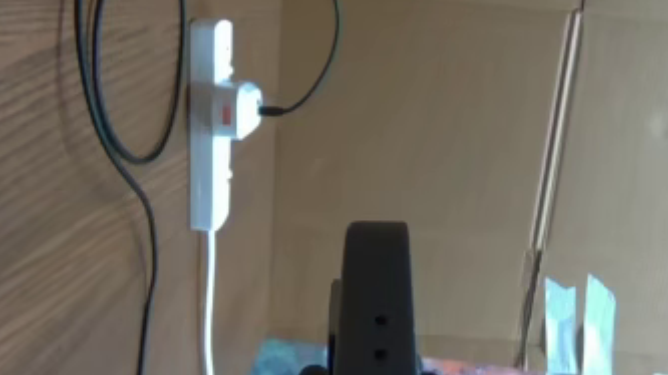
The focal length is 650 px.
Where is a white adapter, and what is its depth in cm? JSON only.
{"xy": [225, 99], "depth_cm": 59.4}
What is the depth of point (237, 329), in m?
0.893
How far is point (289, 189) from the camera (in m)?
1.052
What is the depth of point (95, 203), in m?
0.438
